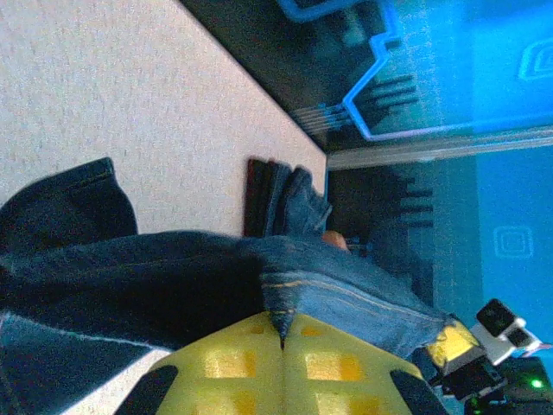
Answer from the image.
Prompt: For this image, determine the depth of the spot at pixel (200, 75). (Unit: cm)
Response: About 56cm from the camera.

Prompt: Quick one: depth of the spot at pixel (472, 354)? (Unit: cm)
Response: It's 41cm away.

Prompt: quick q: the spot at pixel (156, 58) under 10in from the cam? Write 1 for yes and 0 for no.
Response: 0

